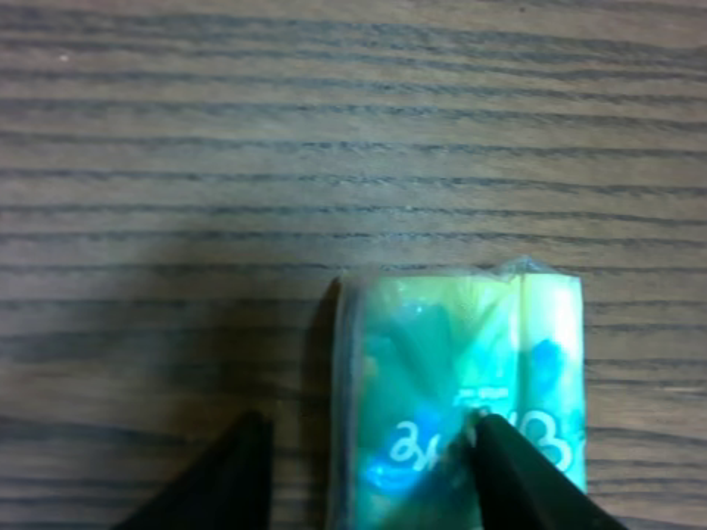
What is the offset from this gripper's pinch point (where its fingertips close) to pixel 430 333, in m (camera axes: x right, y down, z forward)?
(0.008, -0.022, -0.009)

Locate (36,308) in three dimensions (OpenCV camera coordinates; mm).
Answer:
(-64, 9, 100)

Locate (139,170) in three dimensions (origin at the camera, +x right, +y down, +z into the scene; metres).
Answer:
(-0.046, -0.020, 0.106)

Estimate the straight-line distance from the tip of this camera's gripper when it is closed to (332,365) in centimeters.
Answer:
2.0

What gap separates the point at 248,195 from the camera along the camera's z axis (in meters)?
0.109

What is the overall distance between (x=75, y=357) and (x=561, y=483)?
93 millimetres

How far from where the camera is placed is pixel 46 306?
0.101 meters

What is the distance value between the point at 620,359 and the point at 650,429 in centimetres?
2.0

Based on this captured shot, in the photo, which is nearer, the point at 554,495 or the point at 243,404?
the point at 554,495

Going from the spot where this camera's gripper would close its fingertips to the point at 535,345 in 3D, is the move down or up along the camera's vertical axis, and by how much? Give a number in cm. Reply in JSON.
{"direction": "up", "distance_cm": 1.9}

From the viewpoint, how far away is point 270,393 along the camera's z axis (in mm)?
106

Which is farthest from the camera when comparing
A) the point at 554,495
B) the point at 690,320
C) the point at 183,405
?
the point at 690,320

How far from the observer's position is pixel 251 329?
0.349ft

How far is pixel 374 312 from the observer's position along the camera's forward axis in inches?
3.40

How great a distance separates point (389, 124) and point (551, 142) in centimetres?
4.4

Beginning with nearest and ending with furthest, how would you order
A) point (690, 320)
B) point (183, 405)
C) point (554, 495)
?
point (554, 495)
point (183, 405)
point (690, 320)

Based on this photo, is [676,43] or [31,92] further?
[676,43]

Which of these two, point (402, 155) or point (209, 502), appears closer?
point (209, 502)

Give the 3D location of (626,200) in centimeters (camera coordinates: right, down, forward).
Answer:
(7.4, -1.7, 12.4)

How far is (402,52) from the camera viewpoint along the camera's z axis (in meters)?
0.117

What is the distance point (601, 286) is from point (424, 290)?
0.062 meters

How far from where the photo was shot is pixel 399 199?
0.114 metres

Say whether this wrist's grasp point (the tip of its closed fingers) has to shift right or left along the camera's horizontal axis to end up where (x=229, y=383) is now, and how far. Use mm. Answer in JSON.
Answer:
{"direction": "left", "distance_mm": 33}

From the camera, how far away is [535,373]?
0.290 feet

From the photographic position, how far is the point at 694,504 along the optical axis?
0.391ft

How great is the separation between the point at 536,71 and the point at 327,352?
0.091 meters

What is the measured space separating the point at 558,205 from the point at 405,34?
0.191 ft
